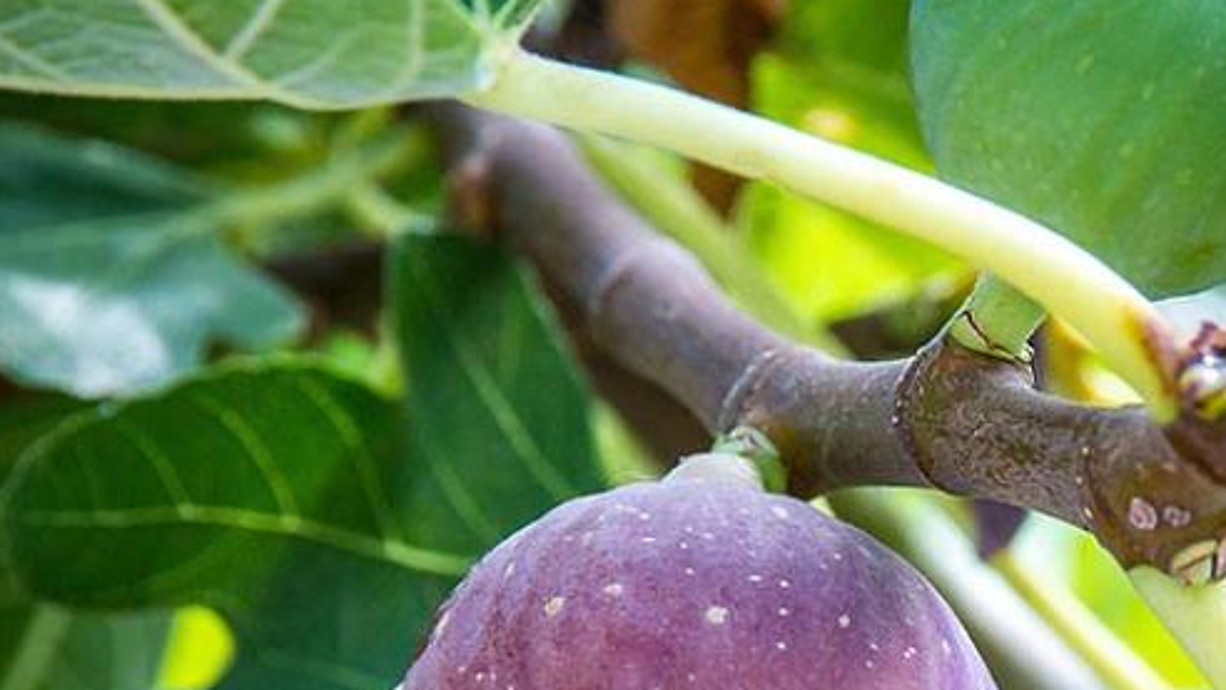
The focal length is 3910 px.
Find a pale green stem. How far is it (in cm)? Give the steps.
Location: (858, 195)
Endpoints: (509, 56), (1167, 335)
Size in the image = sqrt((1167 - 509)^2 + (335 - 56)^2) = 715 px
Physical size ≈ 5.4 cm
Depth = focal length * physical size / size in the image = 3910 * 5.4 / 715 = 29.5 cm
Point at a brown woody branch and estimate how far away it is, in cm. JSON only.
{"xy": [890, 397], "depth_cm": 31.7}
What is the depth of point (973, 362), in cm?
30.9
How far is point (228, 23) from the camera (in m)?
0.301
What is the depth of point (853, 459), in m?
0.322
